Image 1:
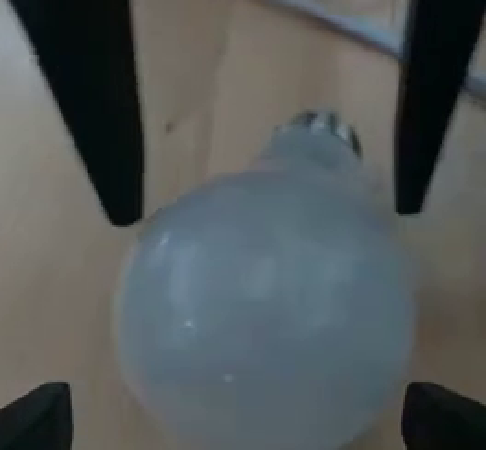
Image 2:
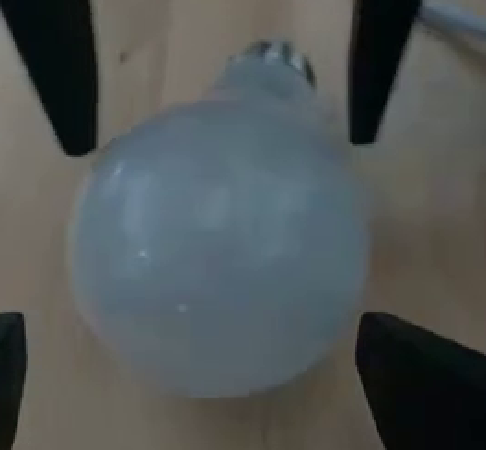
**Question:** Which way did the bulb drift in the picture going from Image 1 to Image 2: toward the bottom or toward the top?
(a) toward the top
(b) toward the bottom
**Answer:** a

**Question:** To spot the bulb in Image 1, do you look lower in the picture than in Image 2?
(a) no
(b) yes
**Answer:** b

